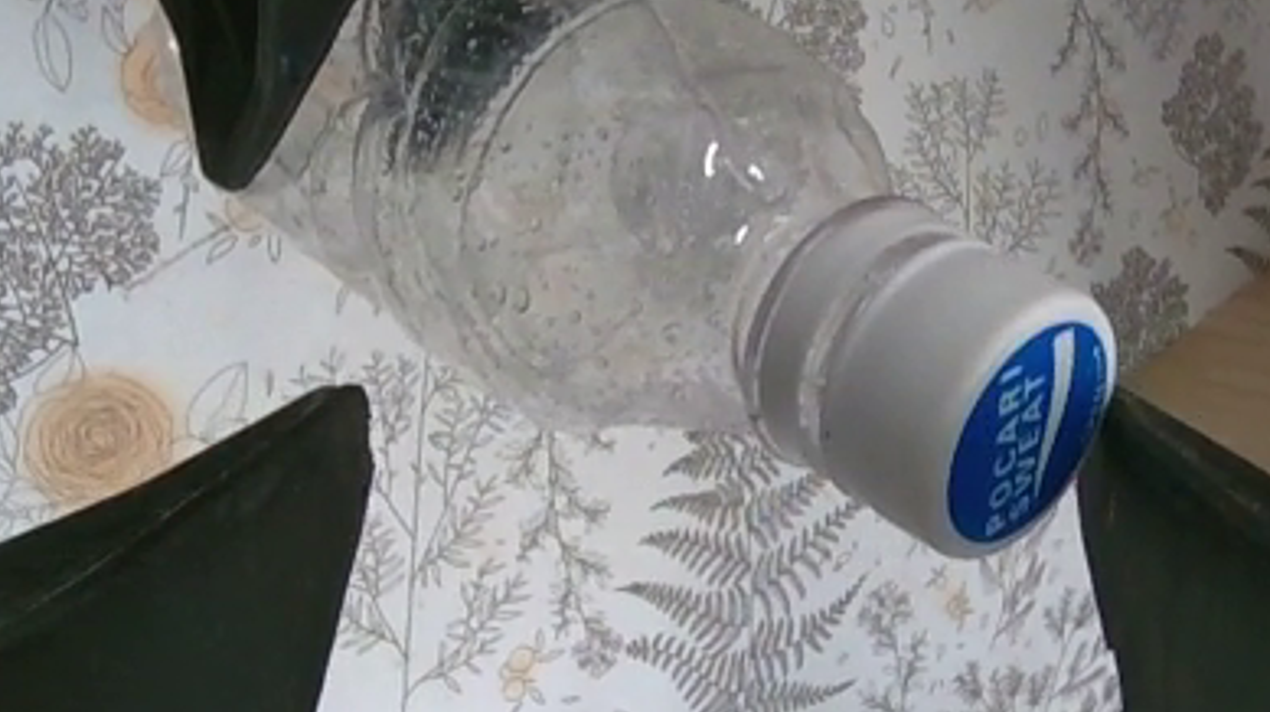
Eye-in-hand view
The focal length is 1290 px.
Taking the top-left corner as the origin, which would have the minimum y pixel coordinate, the bottle at (615, 200) or the cap at (935, 373)?
Answer: the bottle
Rejecting the object shown lower in the frame, which of the bottle at (615, 200) or the cap at (935, 373) would be chosen?
Answer: the bottle
If this photo were rotated 180 degrees, would the cap at (935, 373) end up to the right or left of the bottle at (615, 200)?
Answer: left
Suppose a toss meant for the cap at (935, 373) hit the bottle at (615, 200) instead. Did it go wide to the left or right of the target, as seen by the camera?
Answer: left
